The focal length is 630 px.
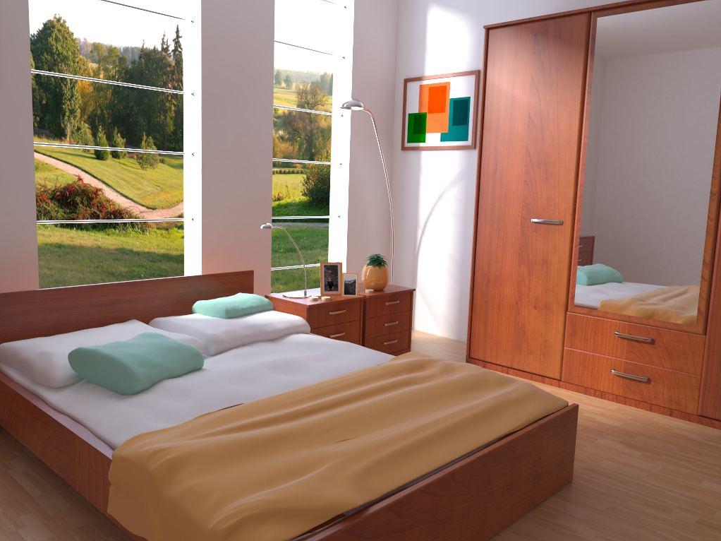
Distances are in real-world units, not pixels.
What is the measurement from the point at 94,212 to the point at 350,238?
2.28 m

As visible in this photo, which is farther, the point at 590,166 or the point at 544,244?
the point at 544,244

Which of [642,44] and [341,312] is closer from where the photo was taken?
[642,44]

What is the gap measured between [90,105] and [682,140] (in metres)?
4.36

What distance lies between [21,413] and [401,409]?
1.37 m

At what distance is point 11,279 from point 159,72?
3.06m

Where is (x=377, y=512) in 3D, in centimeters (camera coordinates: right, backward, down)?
(4, -150, 58)

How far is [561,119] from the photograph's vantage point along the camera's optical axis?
3.31 meters

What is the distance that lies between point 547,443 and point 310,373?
95 cm

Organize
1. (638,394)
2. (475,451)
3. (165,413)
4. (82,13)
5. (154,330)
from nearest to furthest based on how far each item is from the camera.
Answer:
1. (475,451)
2. (165,413)
3. (154,330)
4. (638,394)
5. (82,13)

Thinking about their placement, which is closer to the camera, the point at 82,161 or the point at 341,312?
the point at 341,312

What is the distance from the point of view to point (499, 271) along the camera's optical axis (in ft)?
11.9

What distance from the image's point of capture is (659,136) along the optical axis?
2.97 m

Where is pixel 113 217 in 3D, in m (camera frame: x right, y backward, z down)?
(-2.10, -5.33, -0.45)

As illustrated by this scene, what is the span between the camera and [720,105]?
2796 mm

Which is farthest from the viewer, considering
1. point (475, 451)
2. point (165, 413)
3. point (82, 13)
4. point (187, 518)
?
point (82, 13)

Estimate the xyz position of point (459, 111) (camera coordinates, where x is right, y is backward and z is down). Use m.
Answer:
(0.68, -4.28, -1.08)

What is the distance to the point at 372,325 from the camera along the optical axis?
3.74 metres

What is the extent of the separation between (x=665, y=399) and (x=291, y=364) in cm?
185

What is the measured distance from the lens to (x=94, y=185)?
520 centimetres

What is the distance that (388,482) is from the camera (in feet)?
5.31

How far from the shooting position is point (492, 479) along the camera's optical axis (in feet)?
6.20

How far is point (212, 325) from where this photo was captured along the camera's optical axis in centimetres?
291
